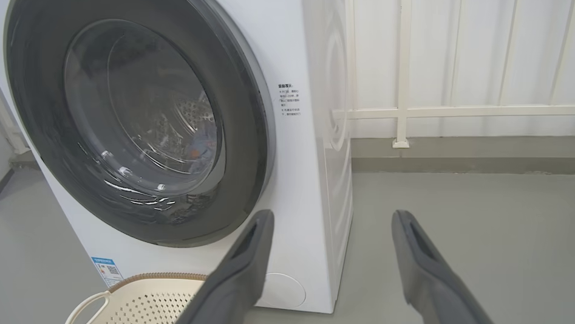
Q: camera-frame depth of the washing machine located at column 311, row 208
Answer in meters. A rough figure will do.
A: 0.49 m
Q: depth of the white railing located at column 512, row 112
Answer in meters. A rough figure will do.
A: 0.99 m
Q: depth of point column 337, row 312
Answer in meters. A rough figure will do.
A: 0.61 m
